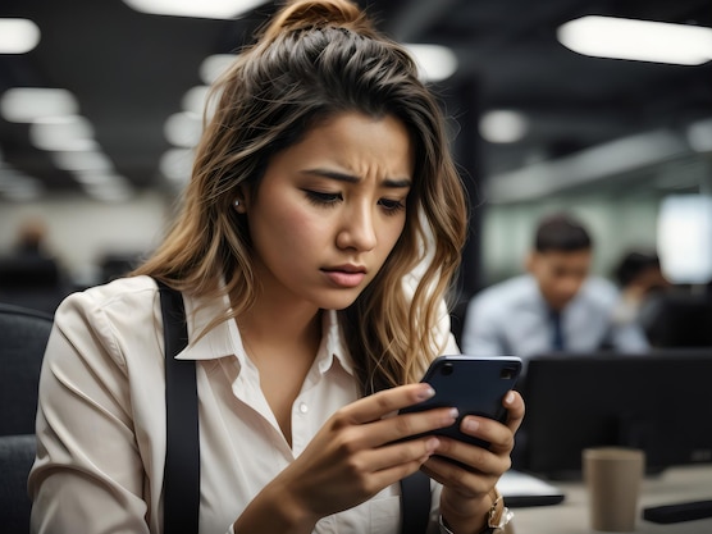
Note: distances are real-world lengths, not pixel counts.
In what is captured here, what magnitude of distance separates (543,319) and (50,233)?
16.1m

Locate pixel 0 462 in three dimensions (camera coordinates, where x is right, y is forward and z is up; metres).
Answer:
(-0.59, 1.25, -0.32)

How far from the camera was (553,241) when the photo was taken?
135 inches

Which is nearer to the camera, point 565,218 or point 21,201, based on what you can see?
point 565,218

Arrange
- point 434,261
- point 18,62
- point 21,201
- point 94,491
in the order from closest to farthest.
point 94,491 < point 434,261 < point 18,62 < point 21,201

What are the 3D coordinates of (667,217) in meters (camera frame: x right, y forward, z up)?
(4.21, 10.35, 0.68)

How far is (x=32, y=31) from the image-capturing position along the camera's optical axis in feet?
19.0

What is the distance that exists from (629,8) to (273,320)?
4034 millimetres

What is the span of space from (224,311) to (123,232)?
1804cm

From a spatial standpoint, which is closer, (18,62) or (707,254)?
(18,62)

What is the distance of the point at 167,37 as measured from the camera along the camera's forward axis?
6.24 m

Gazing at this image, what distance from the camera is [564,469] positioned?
5.79ft

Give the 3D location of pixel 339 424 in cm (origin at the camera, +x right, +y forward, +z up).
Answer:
(-2, 96, -20)

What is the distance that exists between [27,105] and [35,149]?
324 cm

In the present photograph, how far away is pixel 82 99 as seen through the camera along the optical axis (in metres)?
8.44

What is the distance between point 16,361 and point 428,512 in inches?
30.5

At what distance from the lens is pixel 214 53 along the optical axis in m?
6.62

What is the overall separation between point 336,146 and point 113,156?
12.5 m

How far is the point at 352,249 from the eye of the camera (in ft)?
3.84

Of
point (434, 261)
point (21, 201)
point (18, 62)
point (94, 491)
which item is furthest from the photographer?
point (21, 201)

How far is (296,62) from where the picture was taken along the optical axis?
1221 mm

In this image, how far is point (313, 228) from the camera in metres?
1.15

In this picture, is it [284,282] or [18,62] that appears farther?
[18,62]
